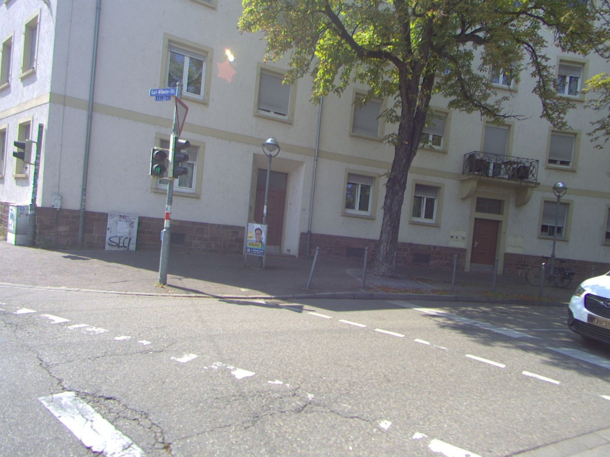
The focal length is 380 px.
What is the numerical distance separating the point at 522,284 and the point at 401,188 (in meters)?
6.56

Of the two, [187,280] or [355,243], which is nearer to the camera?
[187,280]

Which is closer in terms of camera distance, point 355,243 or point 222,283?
point 222,283

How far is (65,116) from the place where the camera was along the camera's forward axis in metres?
11.0

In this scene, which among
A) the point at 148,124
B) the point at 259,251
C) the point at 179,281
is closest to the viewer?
the point at 179,281

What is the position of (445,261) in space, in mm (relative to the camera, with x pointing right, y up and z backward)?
(6044, -1349, -15764)

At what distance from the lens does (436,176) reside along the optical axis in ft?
51.3

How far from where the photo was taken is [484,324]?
6.93 m

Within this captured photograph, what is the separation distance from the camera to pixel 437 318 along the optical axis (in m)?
7.27

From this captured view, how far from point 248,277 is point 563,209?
1486 cm

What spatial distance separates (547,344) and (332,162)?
10.1 m

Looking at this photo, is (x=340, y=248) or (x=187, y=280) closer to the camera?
(x=187, y=280)

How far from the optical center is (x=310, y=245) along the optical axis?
1425 cm

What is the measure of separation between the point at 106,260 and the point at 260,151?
19.9 ft

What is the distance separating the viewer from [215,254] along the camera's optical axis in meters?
12.8

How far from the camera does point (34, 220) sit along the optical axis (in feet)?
35.4

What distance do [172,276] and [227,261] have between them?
2684mm

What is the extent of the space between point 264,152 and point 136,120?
4.14 meters

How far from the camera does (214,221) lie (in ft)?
42.8

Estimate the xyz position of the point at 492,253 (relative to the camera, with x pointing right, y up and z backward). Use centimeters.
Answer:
(839, -109, -1634)

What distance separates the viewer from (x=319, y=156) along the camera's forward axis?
1433 centimetres

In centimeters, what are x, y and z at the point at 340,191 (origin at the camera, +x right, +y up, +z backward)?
(141, 140, -1468)

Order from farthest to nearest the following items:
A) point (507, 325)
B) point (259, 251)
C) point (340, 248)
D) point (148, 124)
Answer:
point (340, 248)
point (148, 124)
point (259, 251)
point (507, 325)
